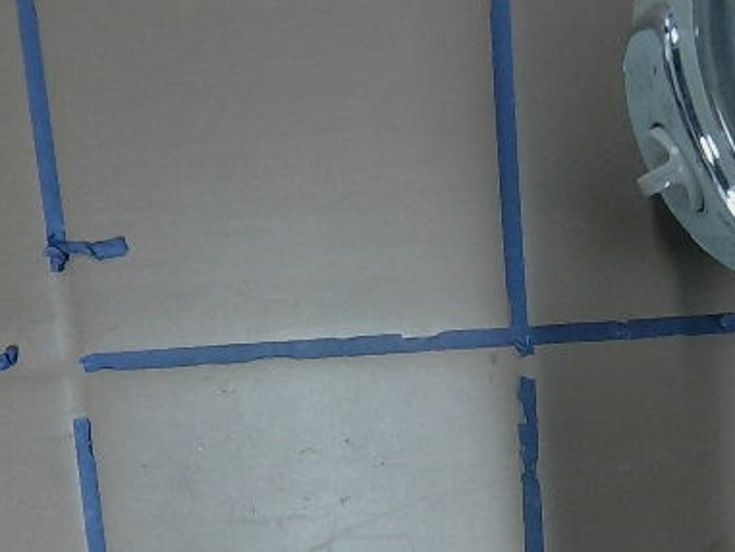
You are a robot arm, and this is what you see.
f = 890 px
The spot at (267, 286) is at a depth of 18.7 in.
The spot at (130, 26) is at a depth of 18.8 in.
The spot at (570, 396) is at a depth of 18.0 in.
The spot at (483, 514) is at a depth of 18.4 in.
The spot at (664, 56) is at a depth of 13.2 in.
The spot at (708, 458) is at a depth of 17.7 in.
